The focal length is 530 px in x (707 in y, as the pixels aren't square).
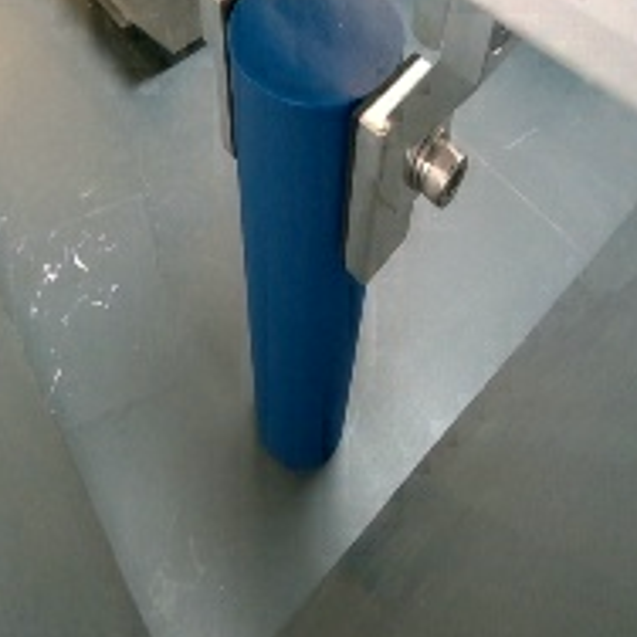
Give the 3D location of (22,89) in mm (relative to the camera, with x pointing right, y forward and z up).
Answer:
(-194, 327, 112)

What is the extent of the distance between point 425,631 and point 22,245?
245mm

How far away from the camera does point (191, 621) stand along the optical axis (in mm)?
205

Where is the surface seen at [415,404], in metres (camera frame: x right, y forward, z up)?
(0.044, 0.247, -0.029)

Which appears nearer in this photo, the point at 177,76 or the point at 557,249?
the point at 557,249

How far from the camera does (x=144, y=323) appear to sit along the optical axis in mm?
258

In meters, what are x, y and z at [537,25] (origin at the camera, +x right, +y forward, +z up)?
(0.030, 0.072, 0.030)

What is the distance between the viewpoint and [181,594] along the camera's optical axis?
0.21 meters

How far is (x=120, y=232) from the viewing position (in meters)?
0.28

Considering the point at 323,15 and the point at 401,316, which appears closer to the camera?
the point at 323,15

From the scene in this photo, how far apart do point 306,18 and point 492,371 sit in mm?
174

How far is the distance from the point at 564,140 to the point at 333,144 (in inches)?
10.18

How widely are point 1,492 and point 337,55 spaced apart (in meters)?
0.17

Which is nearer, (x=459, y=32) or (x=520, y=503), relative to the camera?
(x=459, y=32)

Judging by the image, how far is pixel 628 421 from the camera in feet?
0.59

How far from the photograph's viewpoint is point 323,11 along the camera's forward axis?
12.2 centimetres

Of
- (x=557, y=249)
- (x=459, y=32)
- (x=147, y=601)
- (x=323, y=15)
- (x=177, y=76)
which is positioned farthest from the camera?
(x=177, y=76)

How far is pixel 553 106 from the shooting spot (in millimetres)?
335

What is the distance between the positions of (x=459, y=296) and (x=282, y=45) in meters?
0.18

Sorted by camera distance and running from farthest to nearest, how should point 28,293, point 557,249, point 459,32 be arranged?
point 557,249 > point 28,293 > point 459,32

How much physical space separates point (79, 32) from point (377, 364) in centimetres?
27.6

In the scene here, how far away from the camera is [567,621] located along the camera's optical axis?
0.461ft

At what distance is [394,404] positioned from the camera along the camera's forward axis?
0.25 metres
